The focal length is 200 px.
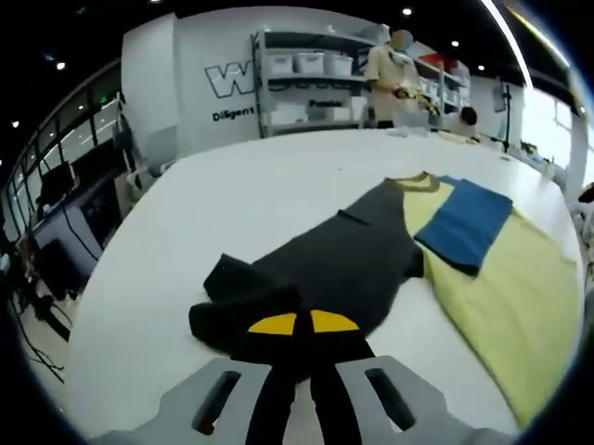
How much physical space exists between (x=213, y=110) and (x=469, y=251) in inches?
101.61

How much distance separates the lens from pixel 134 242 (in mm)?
230

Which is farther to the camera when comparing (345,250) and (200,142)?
(200,142)

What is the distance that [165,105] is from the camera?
1.455m

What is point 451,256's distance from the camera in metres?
0.157

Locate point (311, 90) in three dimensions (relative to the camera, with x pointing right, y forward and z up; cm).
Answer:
(13.7, 224.5, 178.5)

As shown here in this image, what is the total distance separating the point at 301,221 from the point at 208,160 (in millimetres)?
531

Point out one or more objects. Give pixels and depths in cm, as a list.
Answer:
- grey sleeve (325,264): 17.5 cm

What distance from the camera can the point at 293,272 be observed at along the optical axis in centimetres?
17.2

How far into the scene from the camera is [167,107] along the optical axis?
1475 millimetres

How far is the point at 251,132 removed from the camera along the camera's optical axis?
88.96 inches

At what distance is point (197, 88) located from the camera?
1712mm

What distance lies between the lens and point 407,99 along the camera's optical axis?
109.9cm

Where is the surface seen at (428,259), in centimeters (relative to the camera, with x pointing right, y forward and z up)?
(11.5, 15.0, -3.4)

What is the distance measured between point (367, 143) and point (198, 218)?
613 millimetres

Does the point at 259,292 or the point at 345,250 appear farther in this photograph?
the point at 345,250

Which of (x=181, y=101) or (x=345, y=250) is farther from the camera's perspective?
(x=181, y=101)

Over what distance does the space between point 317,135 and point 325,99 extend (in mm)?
2066
